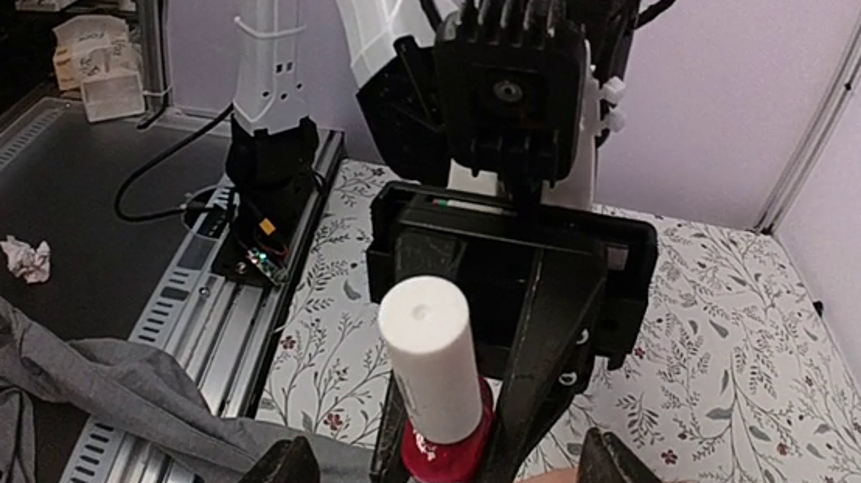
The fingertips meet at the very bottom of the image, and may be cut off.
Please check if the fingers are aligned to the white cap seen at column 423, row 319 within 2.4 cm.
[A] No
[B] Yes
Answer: [A]
